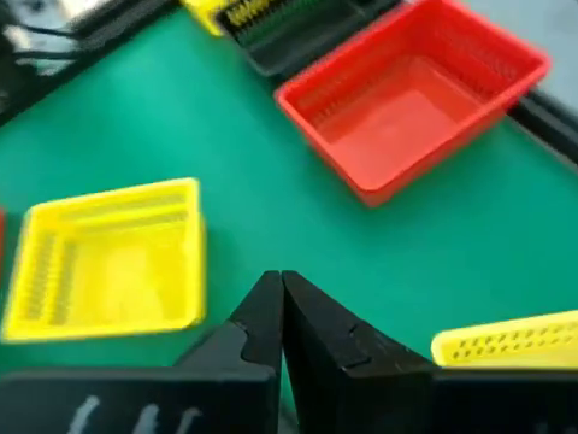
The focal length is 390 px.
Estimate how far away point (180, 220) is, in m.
0.332
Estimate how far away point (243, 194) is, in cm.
33.7
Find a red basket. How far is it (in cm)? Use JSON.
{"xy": [423, 80], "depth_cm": 32.2}
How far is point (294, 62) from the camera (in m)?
0.319
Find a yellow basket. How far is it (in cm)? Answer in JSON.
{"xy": [110, 271], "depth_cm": 34.2}
